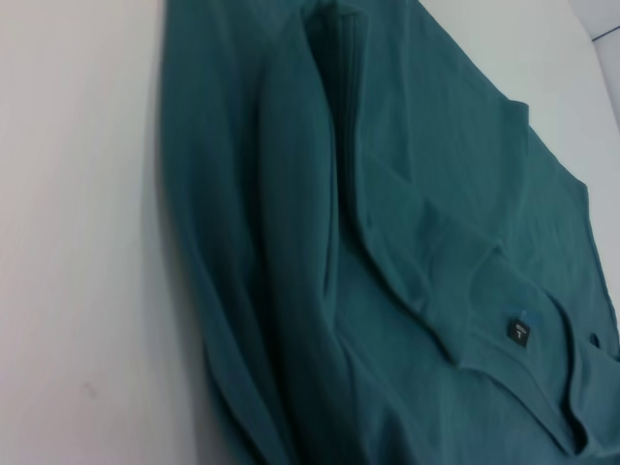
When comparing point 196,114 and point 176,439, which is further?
point 196,114

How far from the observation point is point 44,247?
16.4cm

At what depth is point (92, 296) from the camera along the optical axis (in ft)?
0.56

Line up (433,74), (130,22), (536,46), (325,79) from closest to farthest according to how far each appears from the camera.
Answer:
(130,22)
(325,79)
(433,74)
(536,46)

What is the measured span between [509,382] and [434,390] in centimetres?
8.2

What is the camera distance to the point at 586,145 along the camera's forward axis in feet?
2.39

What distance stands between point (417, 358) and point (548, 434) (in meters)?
0.15

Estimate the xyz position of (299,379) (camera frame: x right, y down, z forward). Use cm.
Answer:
(-0.1, 5.1, 21.0)

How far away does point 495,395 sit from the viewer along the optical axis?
1.054ft

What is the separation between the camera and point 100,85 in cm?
19.7

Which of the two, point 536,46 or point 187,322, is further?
point 536,46

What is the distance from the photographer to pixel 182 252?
0.20 meters

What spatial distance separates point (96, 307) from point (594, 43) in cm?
109.1

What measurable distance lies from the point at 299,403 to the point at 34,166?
117 millimetres

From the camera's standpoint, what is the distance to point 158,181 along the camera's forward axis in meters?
0.20

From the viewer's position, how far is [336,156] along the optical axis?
0.26 meters

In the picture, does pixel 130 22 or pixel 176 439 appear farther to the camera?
pixel 130 22

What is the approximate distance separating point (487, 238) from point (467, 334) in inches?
2.35

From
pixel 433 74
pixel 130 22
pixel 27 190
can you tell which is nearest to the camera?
pixel 27 190

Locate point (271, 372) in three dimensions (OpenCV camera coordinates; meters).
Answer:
(-0.011, 0.048, 0.207)

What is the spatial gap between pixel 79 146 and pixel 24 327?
0.195 feet

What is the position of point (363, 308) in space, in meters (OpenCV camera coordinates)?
(0.026, 0.032, 0.258)

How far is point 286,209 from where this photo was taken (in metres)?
0.22
